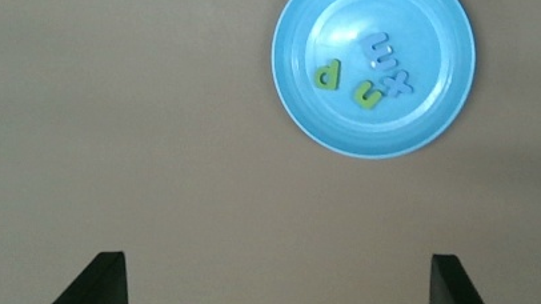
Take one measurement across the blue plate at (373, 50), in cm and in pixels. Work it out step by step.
True size ≈ 20.0 cm
Edge pixels: (272, 57), (475, 57)
Size in pixels = 475 - 272 = 203 px
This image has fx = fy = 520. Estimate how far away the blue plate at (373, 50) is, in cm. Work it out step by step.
Depth = focal length · true size / size in pixels = 520 · 20.0 / 203 = 51.2 cm
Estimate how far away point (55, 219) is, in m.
0.625
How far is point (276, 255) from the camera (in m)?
0.576
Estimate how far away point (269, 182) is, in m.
0.569
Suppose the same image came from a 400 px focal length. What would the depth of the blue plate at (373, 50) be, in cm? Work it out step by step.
Depth = focal length · true size / size in pixels = 400 · 20.0 / 203 = 39.4 cm
